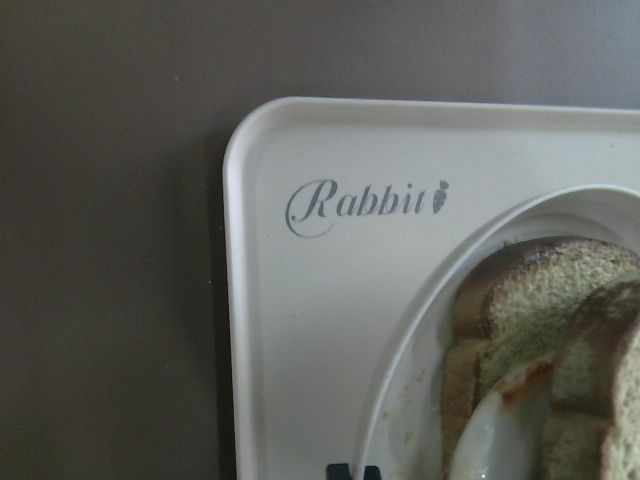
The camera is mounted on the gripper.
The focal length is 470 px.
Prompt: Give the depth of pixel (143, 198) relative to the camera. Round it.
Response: 21 centimetres

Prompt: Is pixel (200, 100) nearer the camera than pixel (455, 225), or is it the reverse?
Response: pixel (200, 100)

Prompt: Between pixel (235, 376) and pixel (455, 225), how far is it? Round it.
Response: 14 centimetres

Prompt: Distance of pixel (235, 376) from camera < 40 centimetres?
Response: yes

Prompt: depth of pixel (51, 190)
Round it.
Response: 20 centimetres

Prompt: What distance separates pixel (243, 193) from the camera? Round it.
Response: 21 centimetres

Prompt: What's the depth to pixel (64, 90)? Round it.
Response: 20 centimetres

